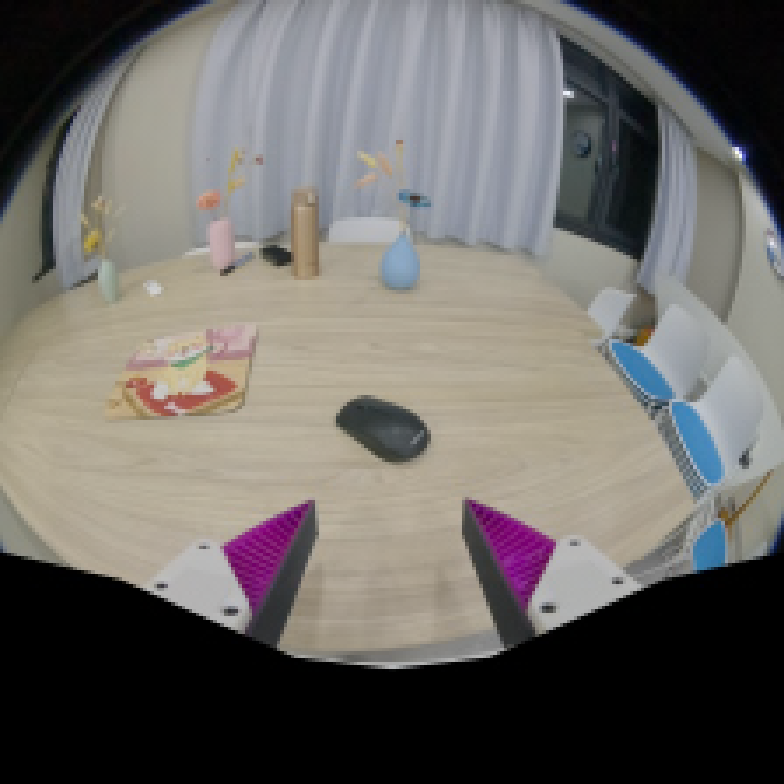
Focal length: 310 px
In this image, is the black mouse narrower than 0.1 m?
Yes
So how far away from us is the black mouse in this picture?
0.318 m from the camera.
